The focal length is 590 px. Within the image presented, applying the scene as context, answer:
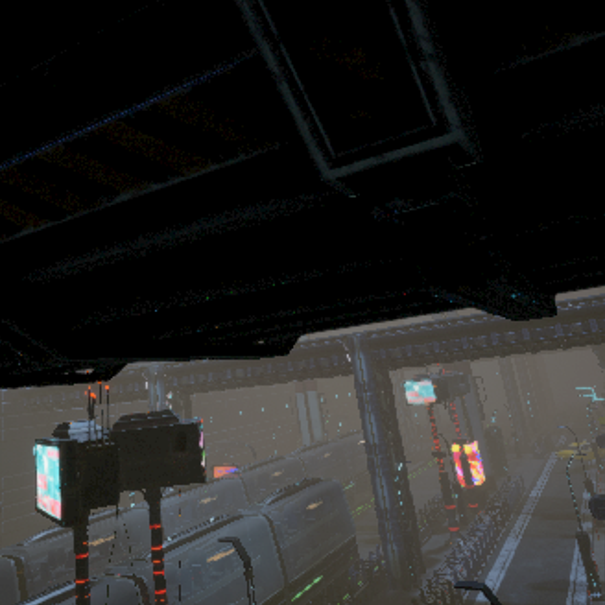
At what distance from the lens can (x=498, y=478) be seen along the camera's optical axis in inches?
2260

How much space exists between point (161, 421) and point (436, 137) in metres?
14.4

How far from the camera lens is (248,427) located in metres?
71.7

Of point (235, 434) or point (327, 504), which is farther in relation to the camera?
point (235, 434)

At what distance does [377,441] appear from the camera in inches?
1242

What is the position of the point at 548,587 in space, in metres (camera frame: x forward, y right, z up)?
(30.02, 10.56, -12.39)

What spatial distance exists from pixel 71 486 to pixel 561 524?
1439 inches

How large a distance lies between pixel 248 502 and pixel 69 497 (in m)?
27.4

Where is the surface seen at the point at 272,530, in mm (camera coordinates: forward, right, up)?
(26478, -1537, -9472)

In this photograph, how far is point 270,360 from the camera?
112 feet

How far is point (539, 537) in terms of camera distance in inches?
1496

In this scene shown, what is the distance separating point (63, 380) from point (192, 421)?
1198 centimetres

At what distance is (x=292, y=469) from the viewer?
43791mm

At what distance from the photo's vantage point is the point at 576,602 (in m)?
28.1

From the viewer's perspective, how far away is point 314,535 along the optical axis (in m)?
32.7

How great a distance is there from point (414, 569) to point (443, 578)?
1.63 metres

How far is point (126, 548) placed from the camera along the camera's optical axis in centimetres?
2774

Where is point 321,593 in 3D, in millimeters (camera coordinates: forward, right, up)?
(27279, 526, -12150)

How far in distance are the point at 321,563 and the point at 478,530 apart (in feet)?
38.0
